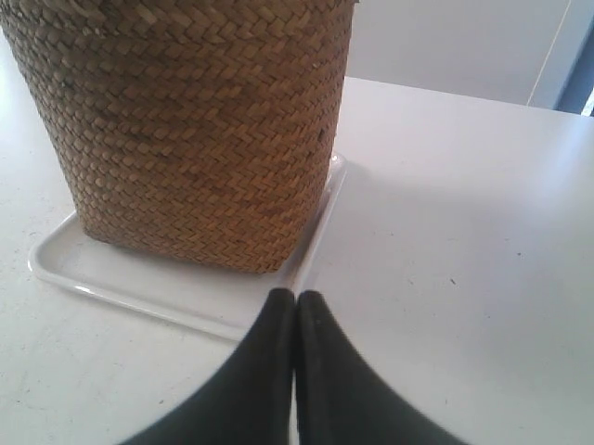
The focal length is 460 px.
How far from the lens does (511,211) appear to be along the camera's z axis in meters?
0.45

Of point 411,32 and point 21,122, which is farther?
point 411,32

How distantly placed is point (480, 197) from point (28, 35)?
0.41 metres

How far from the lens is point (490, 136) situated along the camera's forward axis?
1.929 ft

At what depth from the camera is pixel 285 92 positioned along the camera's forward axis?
262mm

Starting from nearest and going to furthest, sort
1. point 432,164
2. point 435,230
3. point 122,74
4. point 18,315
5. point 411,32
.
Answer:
1. point 122,74
2. point 18,315
3. point 435,230
4. point 432,164
5. point 411,32

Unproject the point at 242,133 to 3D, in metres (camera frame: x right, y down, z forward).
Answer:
(-0.031, -0.040, 0.265)

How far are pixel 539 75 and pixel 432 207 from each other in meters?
0.41

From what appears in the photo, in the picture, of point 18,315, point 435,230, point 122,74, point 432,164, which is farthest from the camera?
point 432,164

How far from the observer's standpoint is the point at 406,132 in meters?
0.58

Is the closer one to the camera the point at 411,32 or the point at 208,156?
the point at 208,156

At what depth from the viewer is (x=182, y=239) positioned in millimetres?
324

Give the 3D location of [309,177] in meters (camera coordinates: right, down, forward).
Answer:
(0.010, -0.018, 0.327)

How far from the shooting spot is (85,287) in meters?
0.34

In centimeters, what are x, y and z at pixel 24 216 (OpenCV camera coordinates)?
(-23.8, 1.2, 40.5)

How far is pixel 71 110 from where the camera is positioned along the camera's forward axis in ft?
0.88

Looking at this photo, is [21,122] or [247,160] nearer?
[247,160]

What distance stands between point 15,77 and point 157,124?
0.51 meters

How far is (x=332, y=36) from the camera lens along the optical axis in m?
0.27

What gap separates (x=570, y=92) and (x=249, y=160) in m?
0.66

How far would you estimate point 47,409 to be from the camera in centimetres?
26.6

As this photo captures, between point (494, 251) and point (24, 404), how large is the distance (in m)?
0.36

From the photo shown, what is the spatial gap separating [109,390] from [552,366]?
0.936 feet
